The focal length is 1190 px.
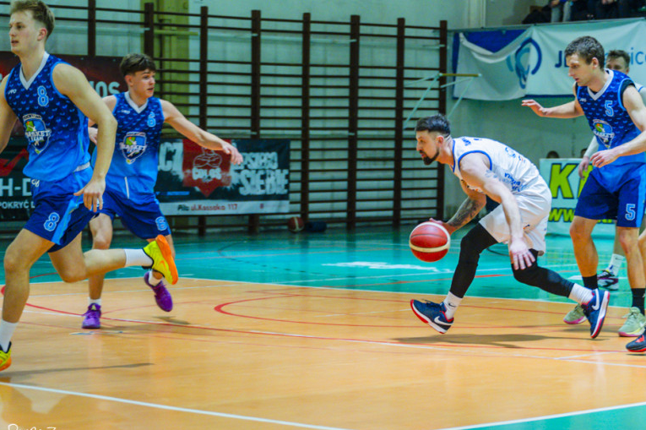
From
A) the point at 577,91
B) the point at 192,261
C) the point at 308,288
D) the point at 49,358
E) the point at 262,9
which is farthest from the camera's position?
the point at 262,9

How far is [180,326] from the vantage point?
7641 mm

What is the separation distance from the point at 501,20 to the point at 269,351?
1596 centimetres

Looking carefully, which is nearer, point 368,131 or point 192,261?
point 192,261

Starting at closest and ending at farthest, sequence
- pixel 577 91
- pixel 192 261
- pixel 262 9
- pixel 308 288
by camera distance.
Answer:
pixel 577 91, pixel 308 288, pixel 192 261, pixel 262 9

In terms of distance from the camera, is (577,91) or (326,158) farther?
(326,158)

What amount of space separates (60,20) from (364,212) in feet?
20.6

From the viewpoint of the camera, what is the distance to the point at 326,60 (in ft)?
64.1

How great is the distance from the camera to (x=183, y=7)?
59.0 feet

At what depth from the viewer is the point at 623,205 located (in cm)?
777

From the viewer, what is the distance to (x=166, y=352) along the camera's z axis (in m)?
6.50

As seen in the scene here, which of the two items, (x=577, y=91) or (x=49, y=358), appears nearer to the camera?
(x=49, y=358)

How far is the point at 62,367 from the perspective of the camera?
596 centimetres

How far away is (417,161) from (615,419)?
54.5 ft

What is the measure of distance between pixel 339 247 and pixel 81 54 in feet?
16.0

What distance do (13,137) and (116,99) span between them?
8660 millimetres

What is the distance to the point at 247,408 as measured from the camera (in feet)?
16.0

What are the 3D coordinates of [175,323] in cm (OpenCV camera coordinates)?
(-96, 71, 780)

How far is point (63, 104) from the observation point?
5.84 meters

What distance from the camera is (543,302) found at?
9.16m

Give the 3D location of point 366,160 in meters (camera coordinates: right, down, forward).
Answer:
(0.74, -0.91, 20.20)

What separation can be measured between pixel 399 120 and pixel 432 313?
13241 mm

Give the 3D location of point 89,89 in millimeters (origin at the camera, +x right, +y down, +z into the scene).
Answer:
(-1131, -608, 5786)
